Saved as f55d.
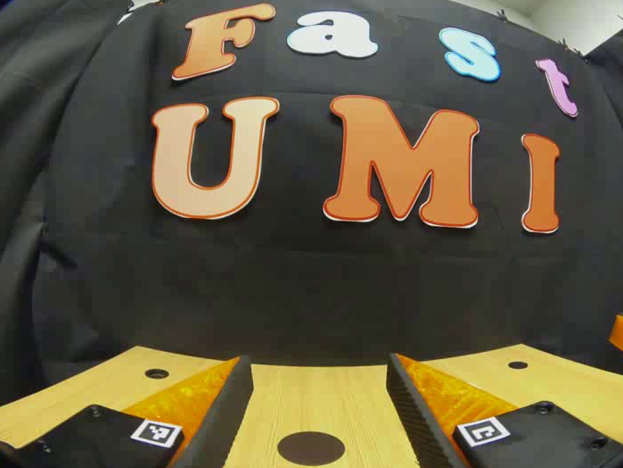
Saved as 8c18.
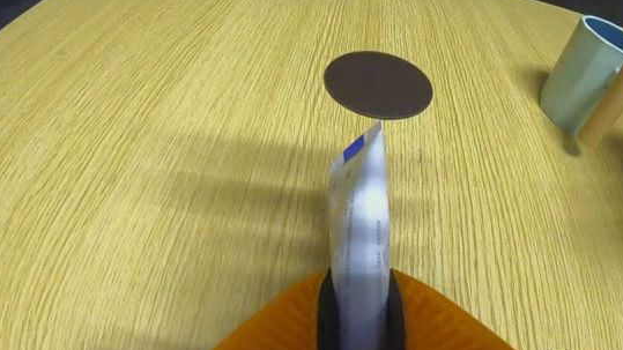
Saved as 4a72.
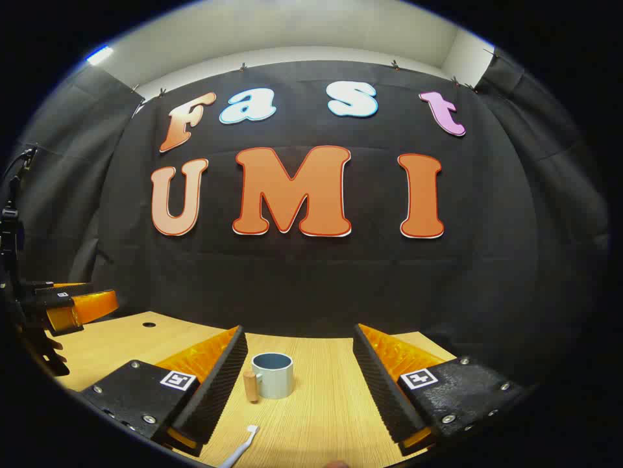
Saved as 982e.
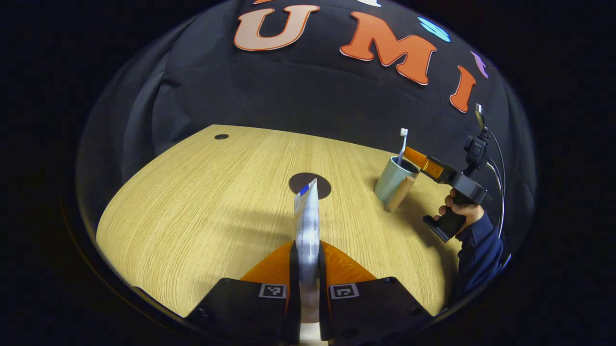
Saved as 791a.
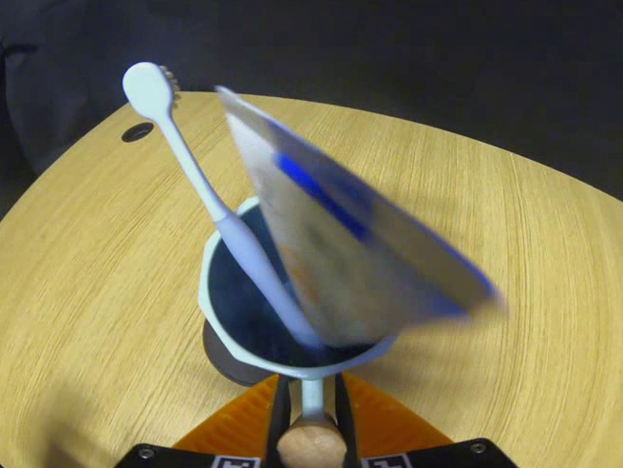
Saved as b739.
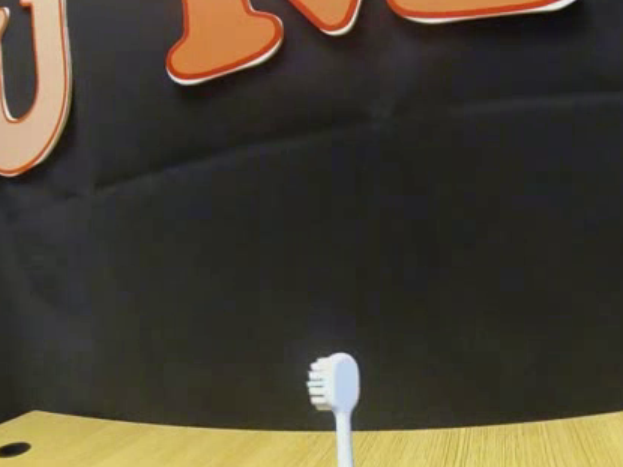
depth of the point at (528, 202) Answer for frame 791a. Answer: 11.2 inches
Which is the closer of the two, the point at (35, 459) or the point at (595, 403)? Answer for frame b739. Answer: The point at (595, 403)
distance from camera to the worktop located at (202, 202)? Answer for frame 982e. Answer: 11.1 inches
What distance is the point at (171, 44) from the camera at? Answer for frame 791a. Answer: 14.8 inches
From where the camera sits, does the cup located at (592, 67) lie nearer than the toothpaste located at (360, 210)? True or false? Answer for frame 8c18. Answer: False
